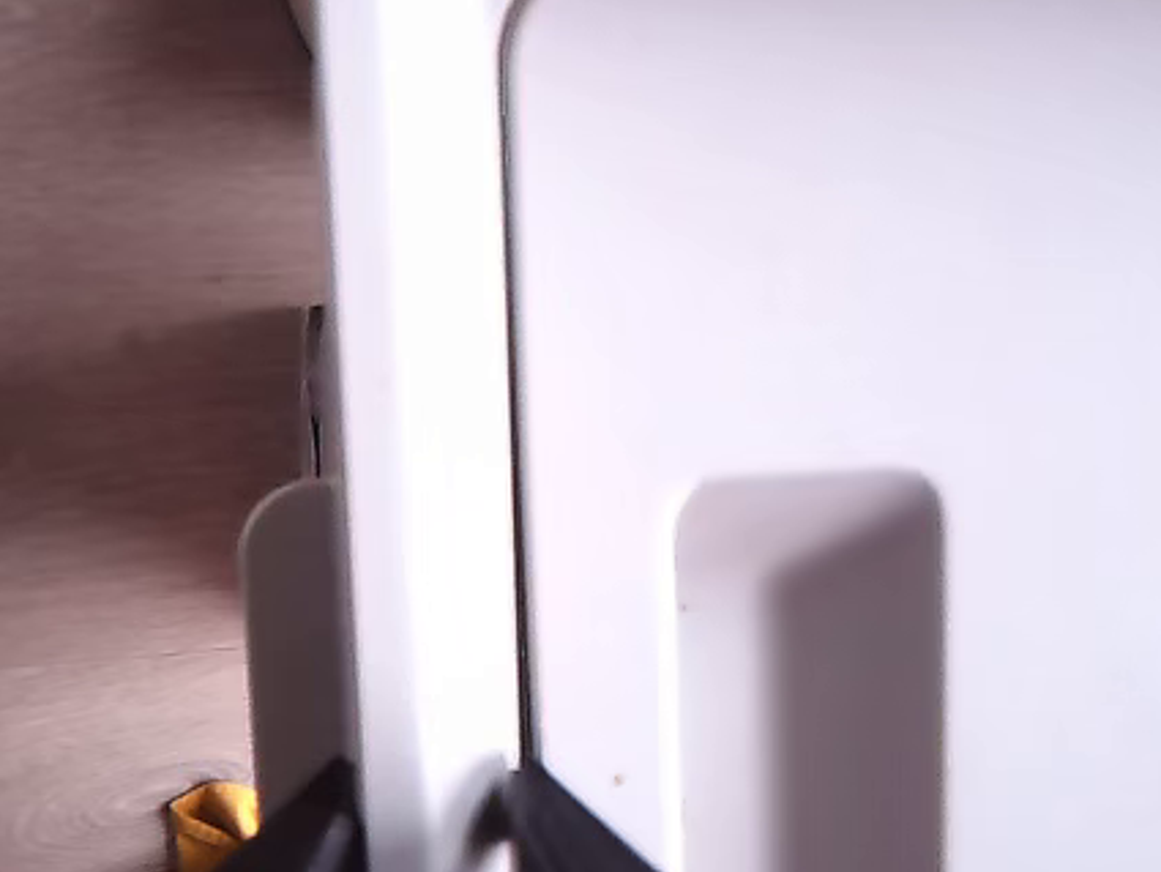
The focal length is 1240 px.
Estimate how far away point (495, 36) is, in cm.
12.4
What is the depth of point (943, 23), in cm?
13.1
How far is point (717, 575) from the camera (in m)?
0.138
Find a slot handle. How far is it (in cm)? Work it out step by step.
Position in the image: (807, 698)
Opposite edges: (671, 754), (942, 757)
Size in the image = √((942 − 671)² + (757 − 754)²) = 271 px
Physical size ≈ 3.2 cm
Distance from the camera = focal length × physical size ÷ size in the image = 1240 × 3.2 ÷ 271 = 14.6 cm
